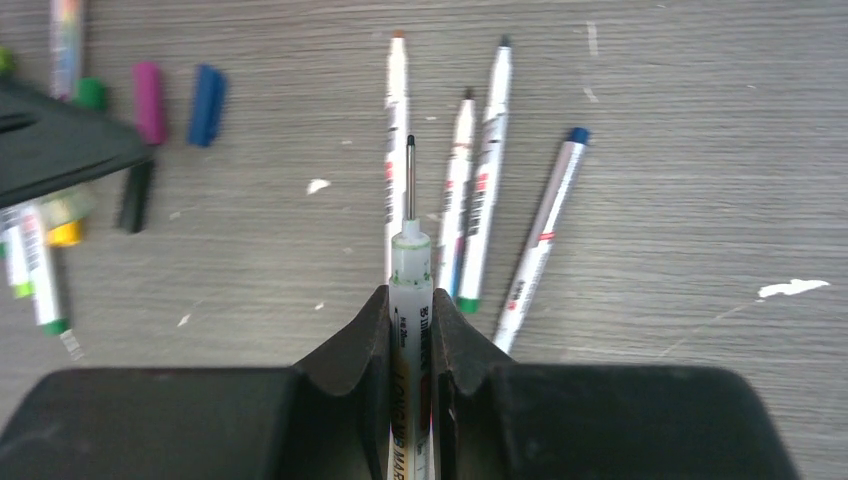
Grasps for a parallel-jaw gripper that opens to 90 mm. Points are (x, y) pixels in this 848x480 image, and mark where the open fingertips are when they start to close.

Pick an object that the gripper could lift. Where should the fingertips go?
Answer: [[182, 105], [242, 113]]

